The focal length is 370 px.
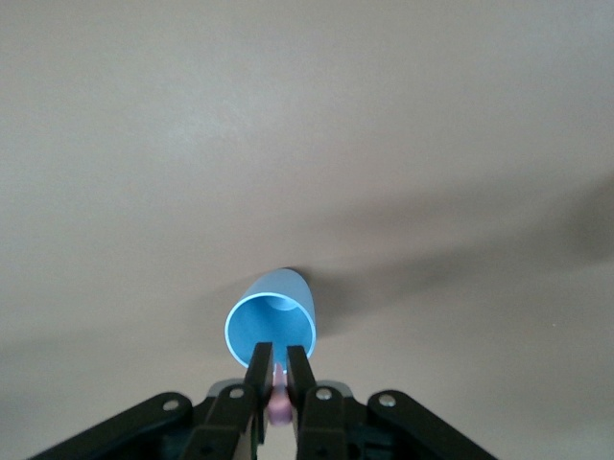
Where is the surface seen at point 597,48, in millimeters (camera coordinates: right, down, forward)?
(274, -175, 351)

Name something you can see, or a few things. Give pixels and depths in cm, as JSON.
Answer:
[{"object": "pale pink chopstick", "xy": [278, 402], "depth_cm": 13.1}]

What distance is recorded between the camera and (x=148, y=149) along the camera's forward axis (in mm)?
393

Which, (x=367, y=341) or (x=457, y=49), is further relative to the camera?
(x=367, y=341)

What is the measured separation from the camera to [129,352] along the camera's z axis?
0.45 meters

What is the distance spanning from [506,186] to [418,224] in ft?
0.32

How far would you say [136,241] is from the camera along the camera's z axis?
416 mm

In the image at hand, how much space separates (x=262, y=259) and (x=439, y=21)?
29.8 cm

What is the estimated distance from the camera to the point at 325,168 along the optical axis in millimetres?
388

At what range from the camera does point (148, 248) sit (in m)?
0.42

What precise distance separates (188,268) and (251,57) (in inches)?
9.29

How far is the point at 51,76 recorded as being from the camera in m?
0.38

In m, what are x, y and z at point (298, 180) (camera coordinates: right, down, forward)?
(-0.011, -0.054, 0.392)

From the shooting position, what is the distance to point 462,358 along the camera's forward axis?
42.7cm

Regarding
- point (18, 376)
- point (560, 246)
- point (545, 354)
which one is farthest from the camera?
point (18, 376)

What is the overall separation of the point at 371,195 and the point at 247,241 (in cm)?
14.4

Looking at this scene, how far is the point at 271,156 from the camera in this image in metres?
0.39

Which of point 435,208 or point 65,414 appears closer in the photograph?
point 435,208
